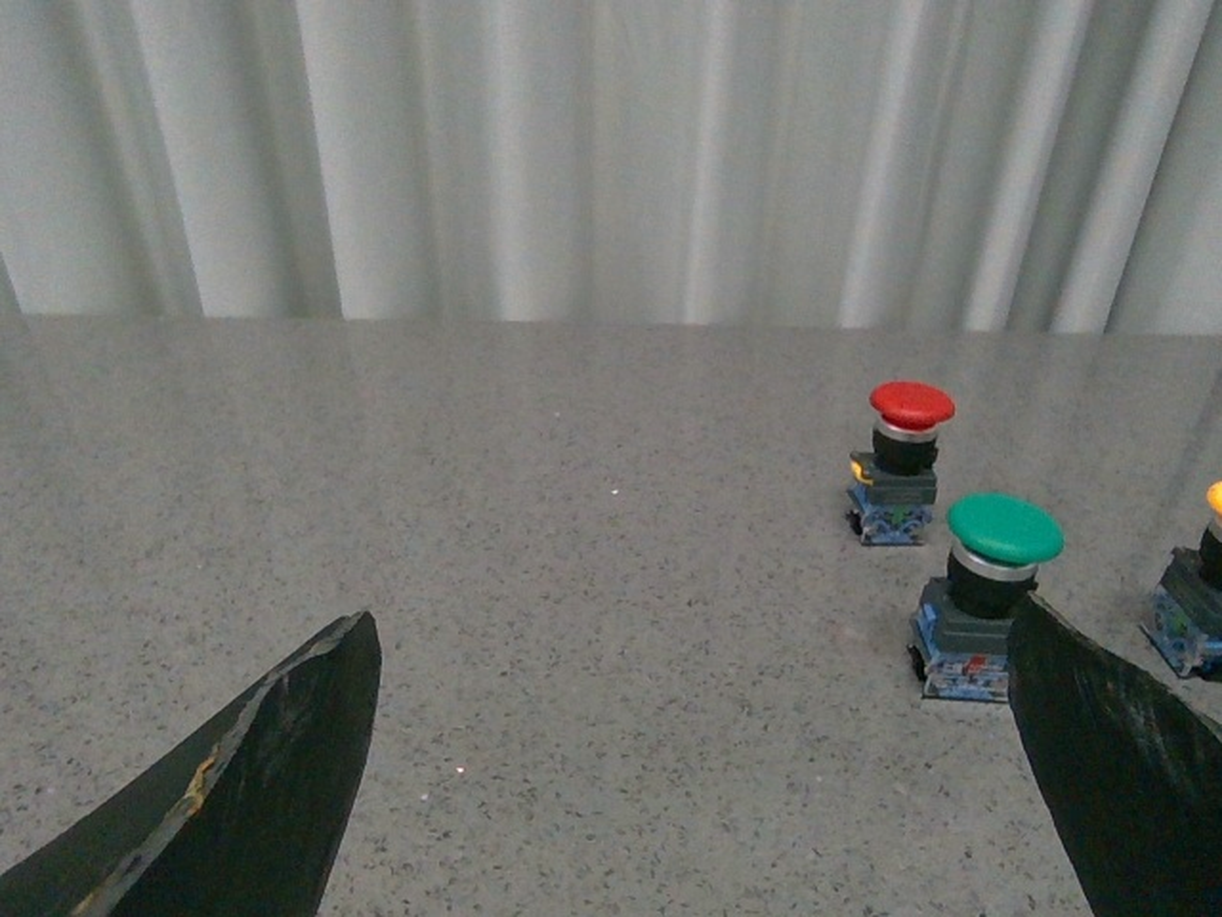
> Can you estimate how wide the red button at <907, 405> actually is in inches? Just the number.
1.4
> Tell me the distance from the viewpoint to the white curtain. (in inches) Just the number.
24.0
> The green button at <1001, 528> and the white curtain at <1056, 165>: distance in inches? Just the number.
19.4
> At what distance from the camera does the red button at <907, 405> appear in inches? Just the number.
13.8
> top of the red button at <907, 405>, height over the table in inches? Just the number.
3.0
